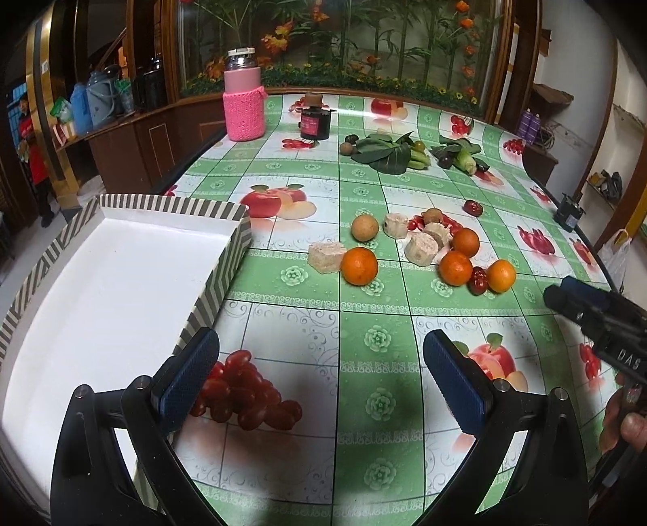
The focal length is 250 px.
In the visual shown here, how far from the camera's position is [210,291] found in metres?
0.149

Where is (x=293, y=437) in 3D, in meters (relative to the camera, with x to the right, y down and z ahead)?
(-0.017, 0.105, 0.125)

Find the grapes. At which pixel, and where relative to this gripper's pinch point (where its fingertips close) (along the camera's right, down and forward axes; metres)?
(247,391), offset (-0.048, 0.048, 0.012)

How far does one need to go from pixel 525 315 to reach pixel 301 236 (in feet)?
0.827

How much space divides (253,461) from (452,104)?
5.245ft

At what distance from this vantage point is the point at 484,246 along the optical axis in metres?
0.258

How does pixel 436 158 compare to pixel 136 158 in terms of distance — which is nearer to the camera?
pixel 436 158

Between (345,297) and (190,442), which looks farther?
(345,297)

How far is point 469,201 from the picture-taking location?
292 mm

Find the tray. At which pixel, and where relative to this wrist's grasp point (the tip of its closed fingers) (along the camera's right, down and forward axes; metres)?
[121, 283], offset (-0.183, -0.017, 0.045)

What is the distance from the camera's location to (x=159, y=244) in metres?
0.213

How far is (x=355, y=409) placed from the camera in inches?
5.47

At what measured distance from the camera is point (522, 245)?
26.9 centimetres

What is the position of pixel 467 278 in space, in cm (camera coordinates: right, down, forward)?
(13.5, 1.3, 20.1)

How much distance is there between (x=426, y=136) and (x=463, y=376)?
595 mm

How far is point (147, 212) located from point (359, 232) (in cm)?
22.7

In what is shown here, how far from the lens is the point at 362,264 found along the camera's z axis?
193 mm

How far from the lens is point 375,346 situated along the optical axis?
17.0cm

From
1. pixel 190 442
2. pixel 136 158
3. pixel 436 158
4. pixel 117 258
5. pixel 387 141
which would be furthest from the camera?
pixel 136 158
